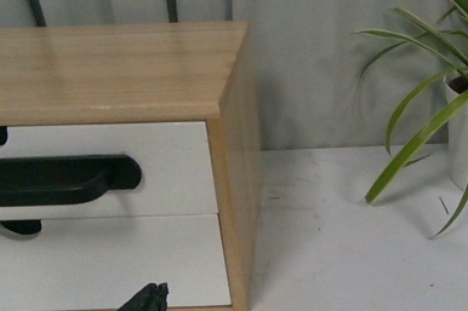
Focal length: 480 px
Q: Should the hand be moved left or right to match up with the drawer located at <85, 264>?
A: From the hand's current position, the drawer located at <85, 264> is to the left.
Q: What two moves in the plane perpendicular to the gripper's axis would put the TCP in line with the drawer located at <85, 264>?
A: To center the drawer located at <85, 264> on the tool axis, the gripper moves 19.0 centimeters left and 19.3 centimeters down.
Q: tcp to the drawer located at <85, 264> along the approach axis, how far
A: The approach-axis offset between the TCP and the drawer located at <85, 264> is 23.4 centimeters.
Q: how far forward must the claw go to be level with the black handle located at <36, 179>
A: Counting only the direction the gripper points, the black handle located at <36, 179> is ahead of the jaw tips by 21.4 centimeters.
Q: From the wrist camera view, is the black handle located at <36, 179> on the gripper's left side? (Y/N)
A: Y.
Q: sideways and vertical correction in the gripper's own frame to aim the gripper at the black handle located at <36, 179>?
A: To line the gripper up with the black handle located at <36, 179> in its own frame, it should move 19.4 centimeters left and 9.9 centimeters down.
